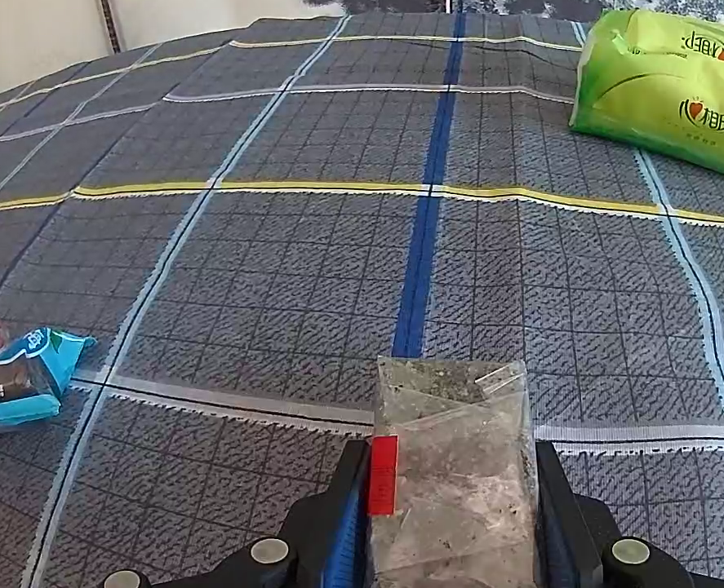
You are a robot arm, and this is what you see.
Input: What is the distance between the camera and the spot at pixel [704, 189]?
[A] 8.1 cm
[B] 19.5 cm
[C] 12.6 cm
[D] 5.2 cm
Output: B
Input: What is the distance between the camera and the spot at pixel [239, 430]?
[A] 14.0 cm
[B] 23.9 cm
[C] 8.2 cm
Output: A
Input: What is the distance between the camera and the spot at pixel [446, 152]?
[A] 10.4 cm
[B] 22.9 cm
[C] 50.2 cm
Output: B
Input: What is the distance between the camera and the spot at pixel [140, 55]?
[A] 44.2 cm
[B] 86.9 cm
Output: A
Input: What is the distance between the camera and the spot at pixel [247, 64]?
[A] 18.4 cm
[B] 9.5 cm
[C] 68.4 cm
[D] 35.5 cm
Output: D
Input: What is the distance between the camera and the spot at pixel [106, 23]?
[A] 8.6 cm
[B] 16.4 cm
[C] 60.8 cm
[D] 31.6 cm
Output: C
